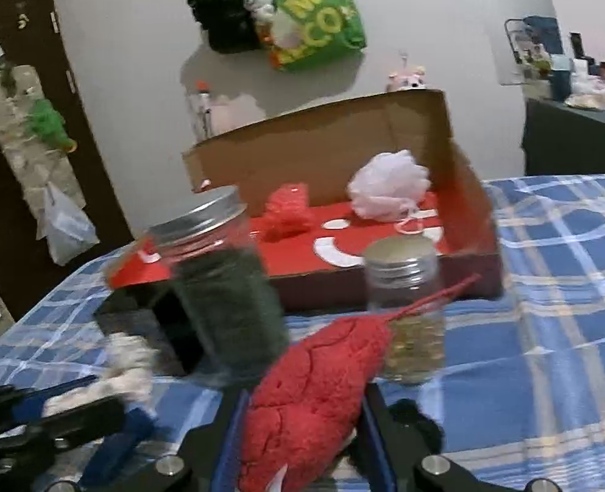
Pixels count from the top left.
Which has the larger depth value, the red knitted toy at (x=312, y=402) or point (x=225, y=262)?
Point (x=225, y=262) sits farther back.
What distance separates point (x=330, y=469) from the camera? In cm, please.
Roughly 16.3cm from the viewpoint.
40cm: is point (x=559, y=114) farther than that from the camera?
yes
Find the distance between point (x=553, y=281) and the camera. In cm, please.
The depth is 24.7cm.
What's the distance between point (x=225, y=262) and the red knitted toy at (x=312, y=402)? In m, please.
roughly 0.113m
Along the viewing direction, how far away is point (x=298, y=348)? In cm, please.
It's about 11.8cm away.
